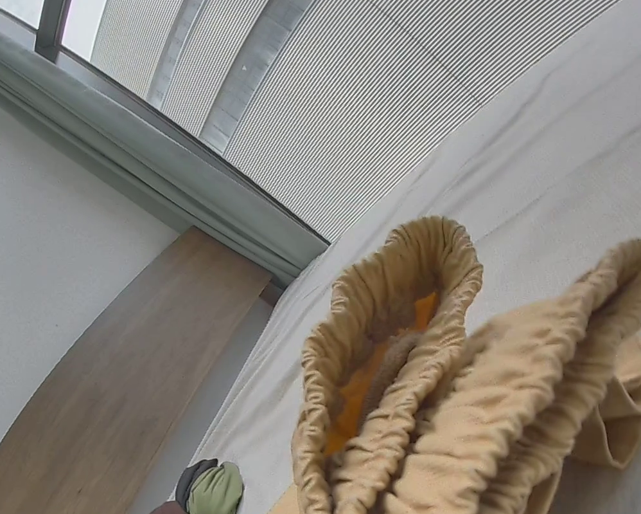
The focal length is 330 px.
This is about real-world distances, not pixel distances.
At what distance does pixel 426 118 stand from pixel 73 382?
1.27m

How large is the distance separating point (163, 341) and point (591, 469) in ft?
3.65

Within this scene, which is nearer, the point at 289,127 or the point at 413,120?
the point at 413,120

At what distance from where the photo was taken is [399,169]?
1.09 metres

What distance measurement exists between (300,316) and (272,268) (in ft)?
2.08

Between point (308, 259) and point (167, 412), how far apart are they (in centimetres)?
72.4

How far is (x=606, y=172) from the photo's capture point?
7.71 inches

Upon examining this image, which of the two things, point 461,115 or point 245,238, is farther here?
point 245,238

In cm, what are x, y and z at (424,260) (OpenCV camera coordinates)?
(2.6, 0.0, 8.2)

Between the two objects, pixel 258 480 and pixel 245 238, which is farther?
pixel 245 238

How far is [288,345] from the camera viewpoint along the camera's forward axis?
65.1 cm

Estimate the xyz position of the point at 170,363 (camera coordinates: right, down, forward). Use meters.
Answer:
(-0.474, 0.307, 0.962)

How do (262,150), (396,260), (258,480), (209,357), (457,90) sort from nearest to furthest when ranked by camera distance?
(396,260) → (258,480) → (457,90) → (209,357) → (262,150)

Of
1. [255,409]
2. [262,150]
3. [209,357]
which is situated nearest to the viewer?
[255,409]

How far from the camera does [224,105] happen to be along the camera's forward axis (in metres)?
1.19

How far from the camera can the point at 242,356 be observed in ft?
3.64

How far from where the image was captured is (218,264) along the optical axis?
50.96 inches

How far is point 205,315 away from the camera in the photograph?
1.13m

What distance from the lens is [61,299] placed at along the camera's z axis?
3.236 feet

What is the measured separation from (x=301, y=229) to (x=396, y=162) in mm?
412

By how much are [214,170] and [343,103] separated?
503 millimetres

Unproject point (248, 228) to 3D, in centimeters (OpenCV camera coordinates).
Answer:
(-26.5, -11.0, 125.4)

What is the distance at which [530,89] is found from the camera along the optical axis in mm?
535
